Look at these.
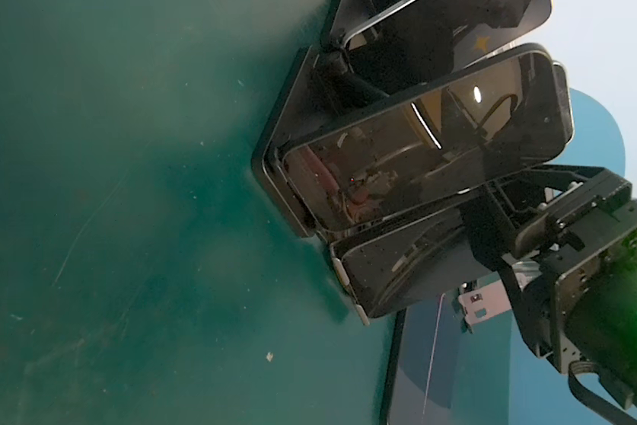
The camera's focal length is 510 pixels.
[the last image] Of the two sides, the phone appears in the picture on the right.
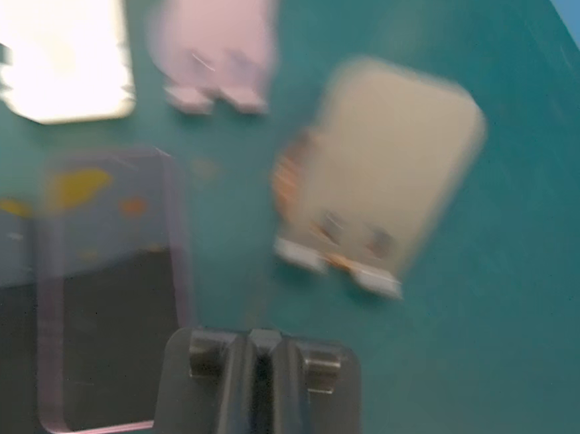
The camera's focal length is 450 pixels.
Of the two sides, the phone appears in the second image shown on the left.
